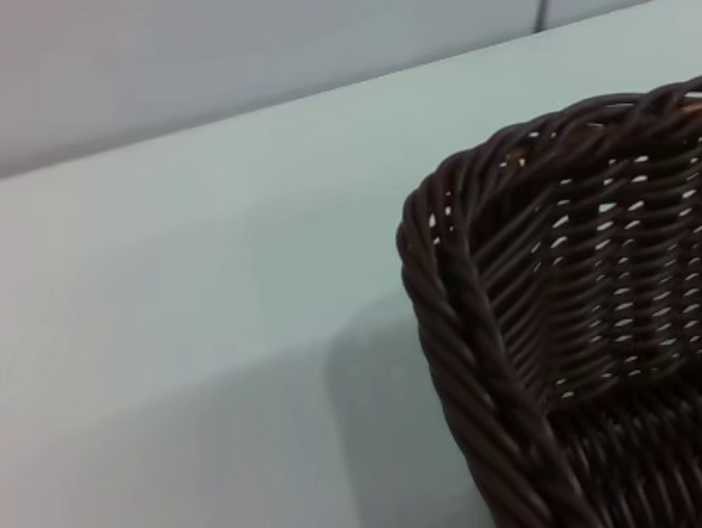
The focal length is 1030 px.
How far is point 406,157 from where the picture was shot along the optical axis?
1.581 ft

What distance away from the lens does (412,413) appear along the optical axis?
15.32 inches

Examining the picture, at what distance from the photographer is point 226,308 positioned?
428mm

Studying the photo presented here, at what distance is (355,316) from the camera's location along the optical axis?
0.42 meters

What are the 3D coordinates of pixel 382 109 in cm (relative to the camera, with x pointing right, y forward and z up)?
(1.5, 50.8, 7.6)

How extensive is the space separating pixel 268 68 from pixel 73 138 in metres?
0.10

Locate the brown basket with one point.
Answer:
(679,330)

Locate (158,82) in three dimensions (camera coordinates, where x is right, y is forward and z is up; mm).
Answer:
(-88, 476, 83)

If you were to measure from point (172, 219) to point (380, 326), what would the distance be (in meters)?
0.11

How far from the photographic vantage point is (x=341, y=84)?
52.1 centimetres

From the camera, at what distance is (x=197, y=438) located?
1.268ft

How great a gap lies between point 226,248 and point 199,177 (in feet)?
0.16

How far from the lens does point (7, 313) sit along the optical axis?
1.405 ft

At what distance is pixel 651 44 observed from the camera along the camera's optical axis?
20.13 inches

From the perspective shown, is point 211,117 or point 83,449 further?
point 211,117

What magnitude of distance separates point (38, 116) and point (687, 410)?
302mm
